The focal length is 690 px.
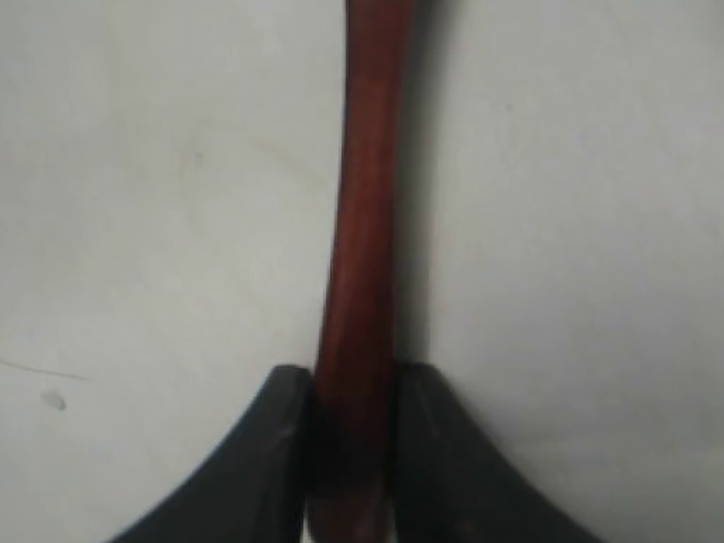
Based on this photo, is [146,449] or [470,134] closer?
[470,134]

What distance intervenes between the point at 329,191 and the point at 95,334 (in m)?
0.06

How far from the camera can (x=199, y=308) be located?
12.5 cm

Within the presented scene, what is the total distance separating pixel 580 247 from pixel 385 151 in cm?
3.3

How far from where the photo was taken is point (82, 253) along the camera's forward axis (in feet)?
0.41

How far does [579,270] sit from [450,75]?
35mm

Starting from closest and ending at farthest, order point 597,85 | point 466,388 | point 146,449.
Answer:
1. point 597,85
2. point 466,388
3. point 146,449

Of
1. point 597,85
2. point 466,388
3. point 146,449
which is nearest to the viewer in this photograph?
point 597,85

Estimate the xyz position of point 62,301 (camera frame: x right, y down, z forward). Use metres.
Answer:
(-0.056, 0.005, 0.132)

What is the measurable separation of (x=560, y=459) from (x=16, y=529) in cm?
12.3

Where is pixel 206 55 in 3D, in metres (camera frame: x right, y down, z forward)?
(-0.024, -0.033, 0.106)

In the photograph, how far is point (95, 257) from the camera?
0.13 m

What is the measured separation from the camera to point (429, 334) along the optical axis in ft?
0.38

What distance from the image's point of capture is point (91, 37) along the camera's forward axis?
0.11m

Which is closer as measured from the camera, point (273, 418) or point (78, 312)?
point (273, 418)

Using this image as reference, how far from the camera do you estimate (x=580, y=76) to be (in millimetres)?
94

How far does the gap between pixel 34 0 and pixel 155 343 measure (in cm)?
6.2

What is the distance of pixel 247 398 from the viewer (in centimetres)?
13.0

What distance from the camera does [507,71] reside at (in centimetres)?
9.6

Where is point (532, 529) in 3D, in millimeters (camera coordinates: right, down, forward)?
(17, 26, 73)

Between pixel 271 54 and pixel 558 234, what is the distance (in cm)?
5.1

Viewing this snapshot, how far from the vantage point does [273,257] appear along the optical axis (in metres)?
0.12

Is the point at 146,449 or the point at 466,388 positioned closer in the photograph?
the point at 466,388
